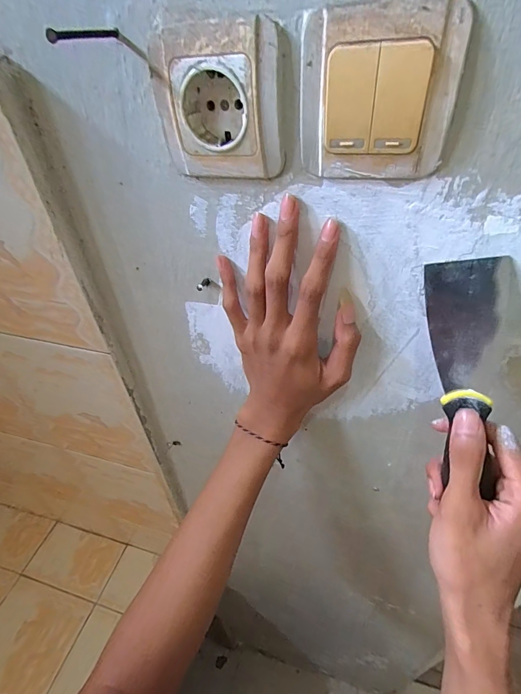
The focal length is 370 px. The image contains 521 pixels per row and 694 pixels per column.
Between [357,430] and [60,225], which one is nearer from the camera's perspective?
[60,225]

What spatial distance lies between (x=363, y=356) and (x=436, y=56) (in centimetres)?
20.8

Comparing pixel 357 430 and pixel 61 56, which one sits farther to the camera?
pixel 357 430

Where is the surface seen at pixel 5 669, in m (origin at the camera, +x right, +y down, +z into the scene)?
(-0.495, 0.627, 0.723)

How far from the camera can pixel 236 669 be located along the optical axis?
127.5cm

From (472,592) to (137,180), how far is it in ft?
1.20

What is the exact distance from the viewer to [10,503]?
968 millimetres

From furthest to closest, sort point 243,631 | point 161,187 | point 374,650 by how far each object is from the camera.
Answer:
point 243,631 → point 374,650 → point 161,187

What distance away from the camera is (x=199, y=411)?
1.505 feet

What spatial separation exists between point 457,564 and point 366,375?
0.503ft

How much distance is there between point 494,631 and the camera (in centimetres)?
23.6

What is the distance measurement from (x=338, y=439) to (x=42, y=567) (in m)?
0.86

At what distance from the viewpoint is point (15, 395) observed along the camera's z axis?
1.733ft

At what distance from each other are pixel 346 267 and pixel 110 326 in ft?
0.82

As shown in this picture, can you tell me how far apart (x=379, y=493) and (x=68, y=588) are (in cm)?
78.0

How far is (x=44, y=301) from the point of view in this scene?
1.218 feet

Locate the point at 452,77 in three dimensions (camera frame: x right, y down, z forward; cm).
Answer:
(9.4, -13.2, 18.2)

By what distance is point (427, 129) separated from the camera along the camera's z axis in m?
0.20

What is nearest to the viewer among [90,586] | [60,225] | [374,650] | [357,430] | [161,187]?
[161,187]

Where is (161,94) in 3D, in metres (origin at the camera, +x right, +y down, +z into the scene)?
(-0.060, -0.154, 0.226)

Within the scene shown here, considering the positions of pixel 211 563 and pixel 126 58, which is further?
pixel 211 563

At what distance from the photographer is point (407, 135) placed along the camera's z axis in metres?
0.20

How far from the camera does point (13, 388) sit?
521 millimetres
